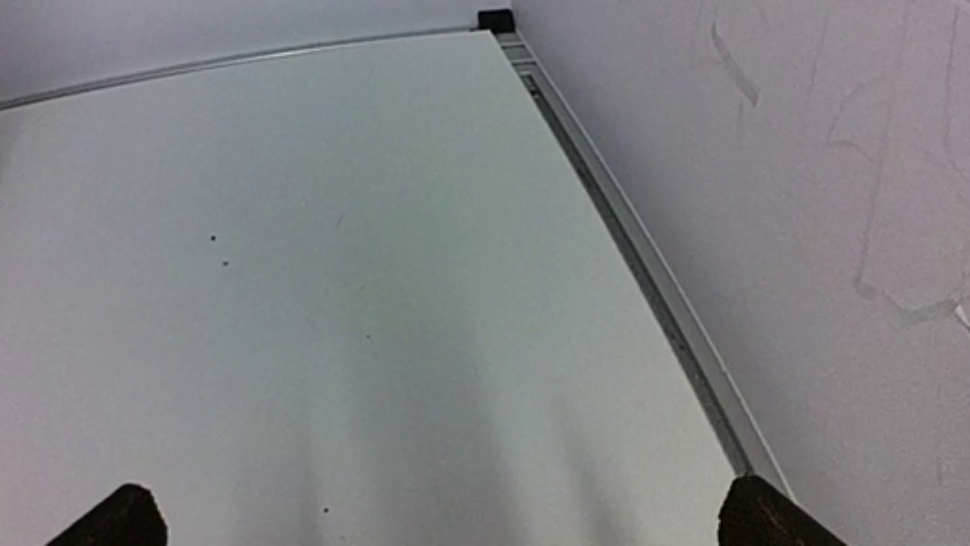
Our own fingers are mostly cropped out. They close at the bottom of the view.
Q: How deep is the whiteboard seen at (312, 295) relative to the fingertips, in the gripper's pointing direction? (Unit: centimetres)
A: 19
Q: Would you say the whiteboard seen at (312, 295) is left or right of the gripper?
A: left
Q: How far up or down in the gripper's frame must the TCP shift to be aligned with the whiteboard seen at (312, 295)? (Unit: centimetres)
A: 9 down
